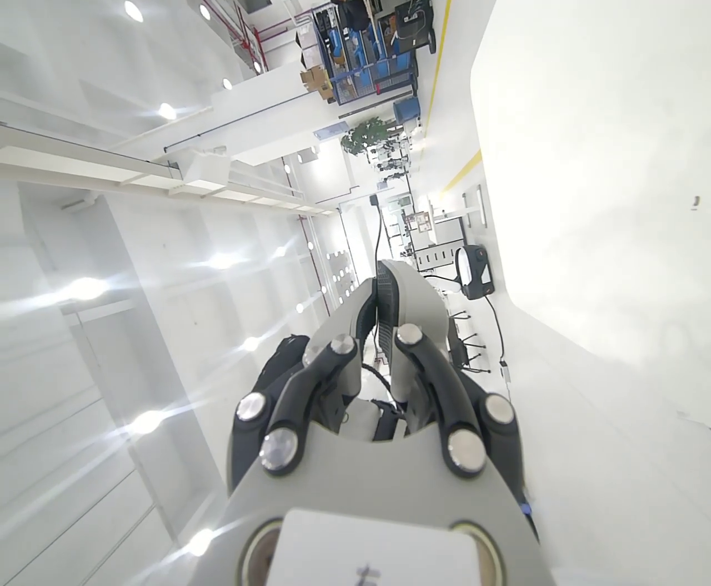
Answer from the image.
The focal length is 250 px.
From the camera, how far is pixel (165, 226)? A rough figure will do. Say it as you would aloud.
Four hundred thirty-three centimetres.

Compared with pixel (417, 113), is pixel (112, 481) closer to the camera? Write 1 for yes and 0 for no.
1

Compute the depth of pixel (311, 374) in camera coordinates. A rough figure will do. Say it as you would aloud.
Eight centimetres.

